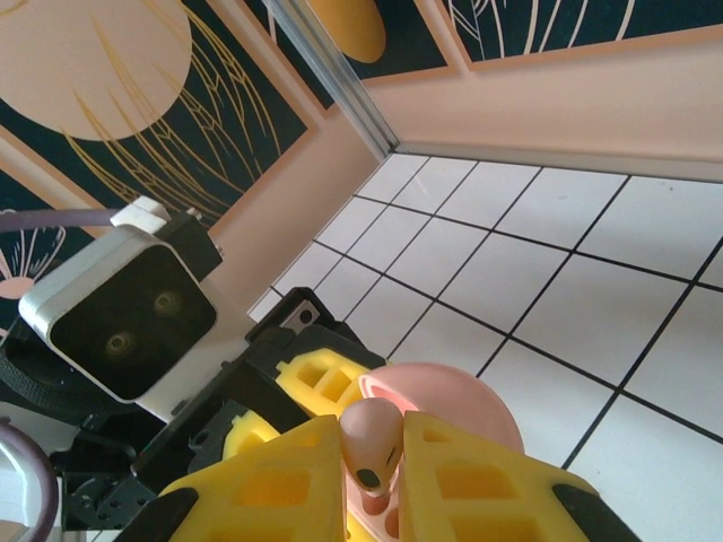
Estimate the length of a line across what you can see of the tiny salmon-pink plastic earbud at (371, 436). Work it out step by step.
Actual size: about 1.8 cm
Opposite edges: (371, 399), (371, 495)
Size in the image = 495 - 399 = 96 px
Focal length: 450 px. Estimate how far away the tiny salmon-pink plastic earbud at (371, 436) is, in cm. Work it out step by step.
Distance = focal length * actual size / size in the image = 450 * 1.8 / 96 = 8.4 cm
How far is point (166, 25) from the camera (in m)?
0.608
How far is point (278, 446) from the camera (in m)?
0.076
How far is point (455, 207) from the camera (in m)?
0.555
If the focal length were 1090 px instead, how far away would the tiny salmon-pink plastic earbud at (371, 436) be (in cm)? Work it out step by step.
Distance = focal length * actual size / size in the image = 1090 * 1.8 / 96 = 20.4 cm
